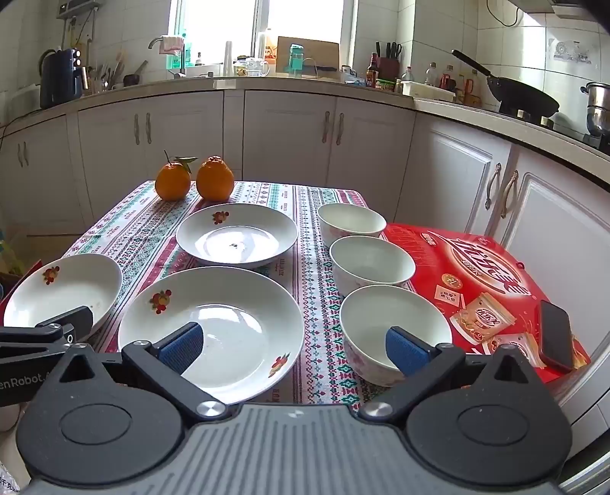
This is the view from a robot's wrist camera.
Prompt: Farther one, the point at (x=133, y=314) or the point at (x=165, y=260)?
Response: The point at (x=165, y=260).

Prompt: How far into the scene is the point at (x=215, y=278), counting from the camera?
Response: About 0.322 m.

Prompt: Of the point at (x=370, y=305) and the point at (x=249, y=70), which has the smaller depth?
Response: The point at (x=370, y=305).

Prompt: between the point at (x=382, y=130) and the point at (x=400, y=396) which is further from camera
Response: The point at (x=382, y=130).

